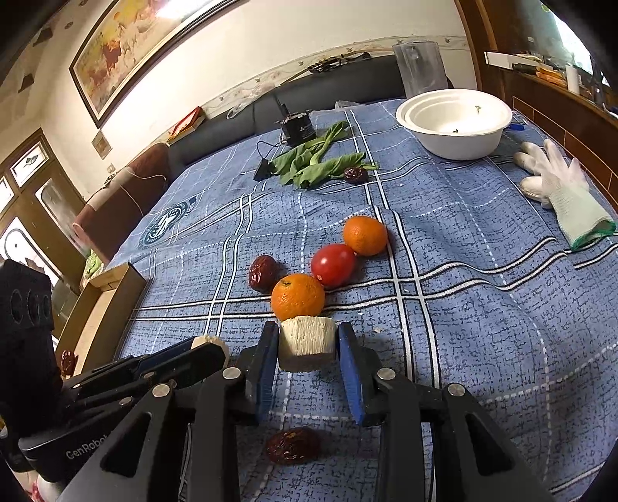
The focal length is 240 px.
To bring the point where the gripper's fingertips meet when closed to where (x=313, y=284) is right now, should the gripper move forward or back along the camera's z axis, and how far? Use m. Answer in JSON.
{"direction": "forward", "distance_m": 0.020}

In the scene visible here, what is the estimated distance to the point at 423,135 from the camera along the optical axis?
0.670ft

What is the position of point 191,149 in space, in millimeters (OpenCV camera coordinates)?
(-774, -792, 1328)

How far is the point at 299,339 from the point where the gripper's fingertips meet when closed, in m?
0.019

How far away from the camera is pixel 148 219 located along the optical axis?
1.583 feet

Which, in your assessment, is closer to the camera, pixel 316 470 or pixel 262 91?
pixel 316 470

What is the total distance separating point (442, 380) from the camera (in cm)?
10.0

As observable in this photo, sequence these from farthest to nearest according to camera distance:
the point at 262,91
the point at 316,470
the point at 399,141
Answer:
the point at 262,91
the point at 399,141
the point at 316,470

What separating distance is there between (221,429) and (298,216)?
208mm

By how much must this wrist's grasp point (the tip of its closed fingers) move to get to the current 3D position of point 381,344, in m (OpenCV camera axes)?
(0.044, 0.010, 0.000)

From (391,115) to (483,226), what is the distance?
1.091 ft

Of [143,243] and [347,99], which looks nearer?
[143,243]

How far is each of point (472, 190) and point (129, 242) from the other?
24.36 inches

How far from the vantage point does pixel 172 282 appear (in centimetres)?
25.7

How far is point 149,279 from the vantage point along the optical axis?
0.945 ft

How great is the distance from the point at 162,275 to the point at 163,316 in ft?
0.258

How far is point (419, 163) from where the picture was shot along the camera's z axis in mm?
219

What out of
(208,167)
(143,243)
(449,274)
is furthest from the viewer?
(208,167)

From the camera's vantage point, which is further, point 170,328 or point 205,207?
point 205,207

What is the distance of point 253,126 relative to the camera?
1.148 m

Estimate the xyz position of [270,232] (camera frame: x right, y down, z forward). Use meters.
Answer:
(-0.035, -0.034, 0.232)

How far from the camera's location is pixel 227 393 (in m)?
0.068

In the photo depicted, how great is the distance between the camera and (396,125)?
324mm

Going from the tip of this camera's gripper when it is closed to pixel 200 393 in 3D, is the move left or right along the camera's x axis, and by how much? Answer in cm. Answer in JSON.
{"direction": "left", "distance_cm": 3.6}

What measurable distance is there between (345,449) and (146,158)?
2.023 m

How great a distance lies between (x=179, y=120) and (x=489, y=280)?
204.4 cm

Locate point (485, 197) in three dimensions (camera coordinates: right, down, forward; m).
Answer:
(0.160, -0.061, 0.160)
